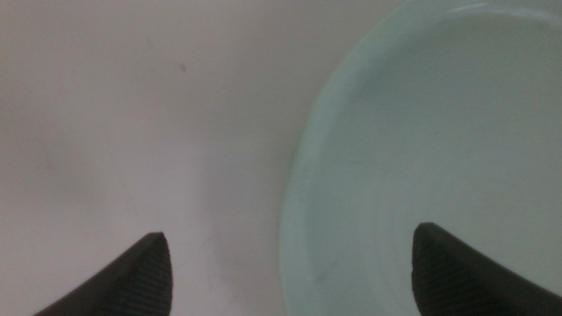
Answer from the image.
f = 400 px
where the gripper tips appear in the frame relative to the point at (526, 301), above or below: above
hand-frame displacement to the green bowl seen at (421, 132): 0.055 m to the right, 0.022 m up, 0.060 m forward
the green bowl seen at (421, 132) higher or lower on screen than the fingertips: higher
